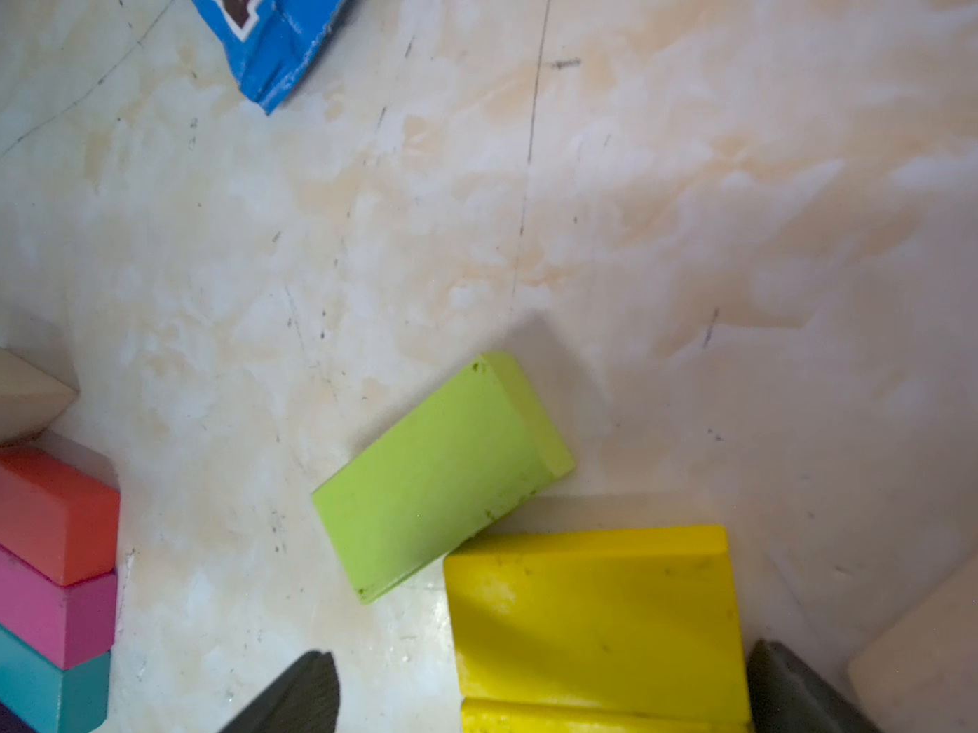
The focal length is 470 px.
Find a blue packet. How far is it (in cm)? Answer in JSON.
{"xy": [274, 33], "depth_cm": 12.1}
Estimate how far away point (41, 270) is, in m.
0.184
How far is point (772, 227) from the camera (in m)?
0.093
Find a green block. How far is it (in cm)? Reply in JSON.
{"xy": [470, 453], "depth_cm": 10.4}
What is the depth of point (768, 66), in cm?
9.2
